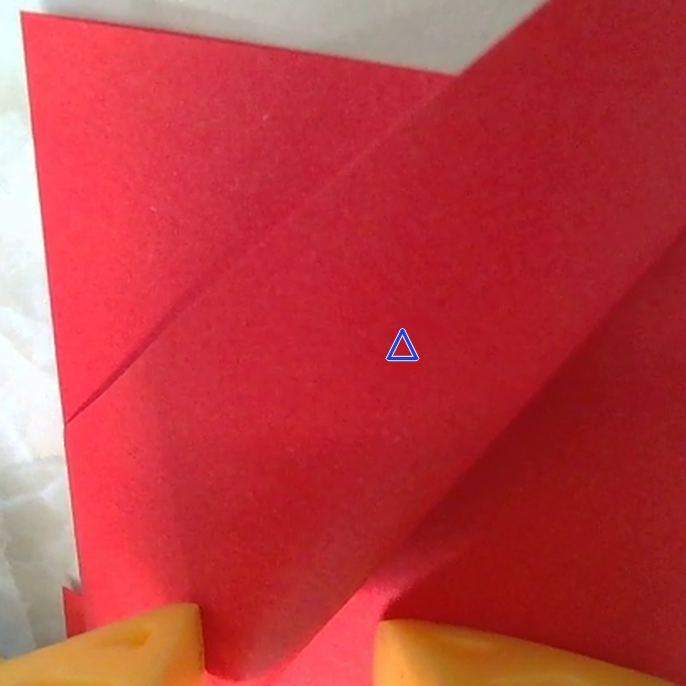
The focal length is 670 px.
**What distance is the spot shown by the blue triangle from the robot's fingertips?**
The spot shown by the blue triangle is 4.8 centimeters away.

